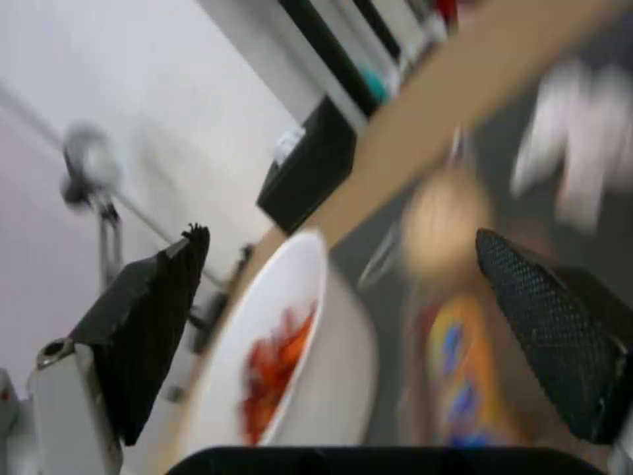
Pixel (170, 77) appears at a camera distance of seventy-one centimetres.
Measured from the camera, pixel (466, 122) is forty-five centimetres away.
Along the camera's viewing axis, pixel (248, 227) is eighty-nine centimetres out.
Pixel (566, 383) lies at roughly eight centimetres from the camera.
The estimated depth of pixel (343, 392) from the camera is twenty-nine centimetres.
